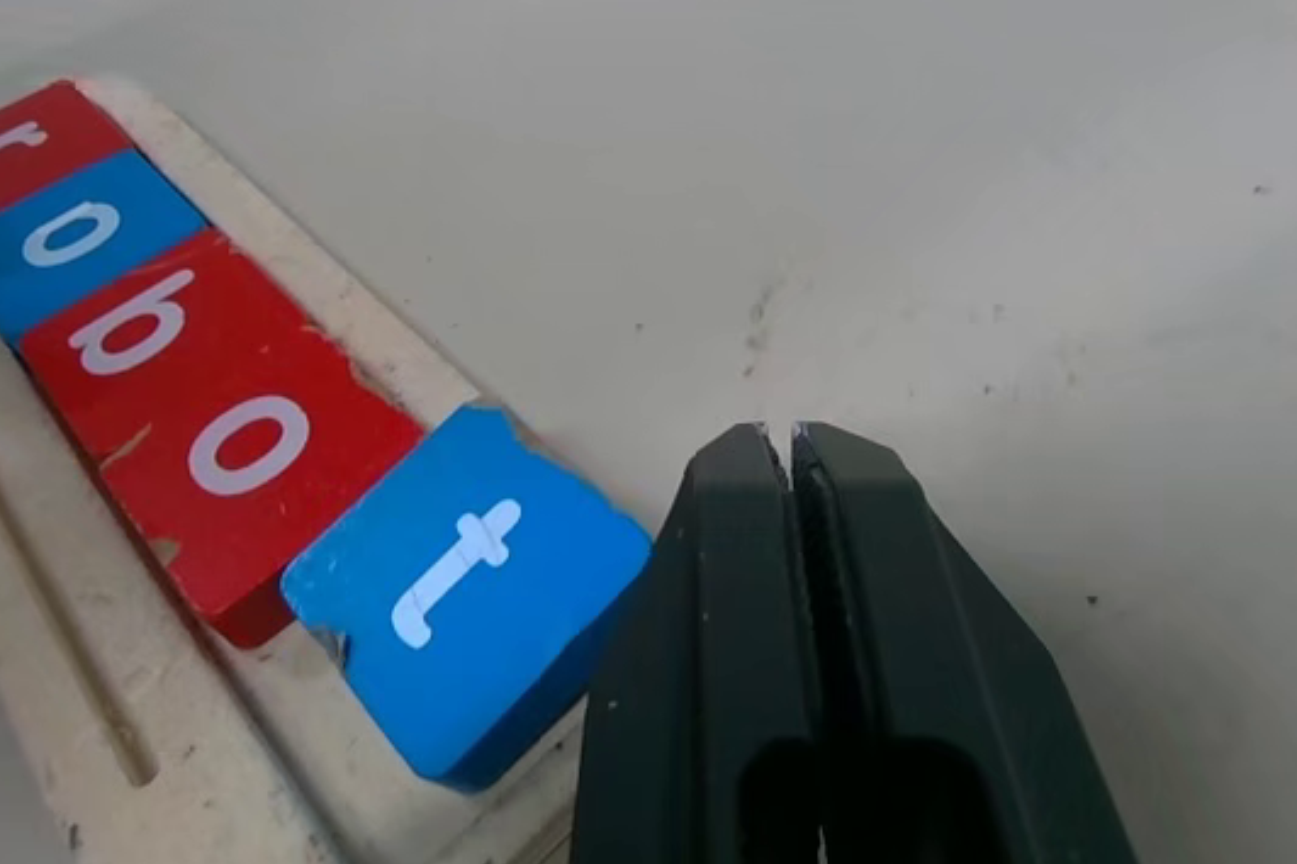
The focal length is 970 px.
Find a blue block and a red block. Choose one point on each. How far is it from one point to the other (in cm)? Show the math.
Blue block: at (465, 587), depth ≈ 10.0 cm
Red block: at (227, 424), depth ≈ 11.9 cm
Difference across the image ≈ 3.7 cm
Depth difference = 11.9 - 10.0 = 1.9 cm
Total distance = √(difference across the image² + depth difference²) = √(3.7² + 1.9²) = 4.2 cm
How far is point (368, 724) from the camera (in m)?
0.10
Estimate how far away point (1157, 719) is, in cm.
9.5
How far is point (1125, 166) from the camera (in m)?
0.15
